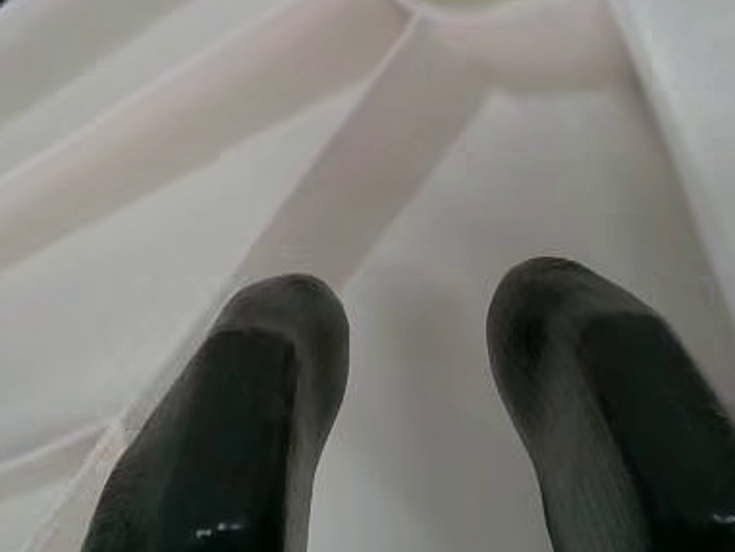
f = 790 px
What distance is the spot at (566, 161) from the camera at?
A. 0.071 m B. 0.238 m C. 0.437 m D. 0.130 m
D.

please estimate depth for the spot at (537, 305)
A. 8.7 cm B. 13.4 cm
A.

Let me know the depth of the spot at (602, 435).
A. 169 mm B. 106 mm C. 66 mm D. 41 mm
C.

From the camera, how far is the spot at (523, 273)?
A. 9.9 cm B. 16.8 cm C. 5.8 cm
A.

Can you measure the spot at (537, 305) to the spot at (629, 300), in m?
0.010 m

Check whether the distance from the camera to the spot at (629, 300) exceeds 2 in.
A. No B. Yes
B.

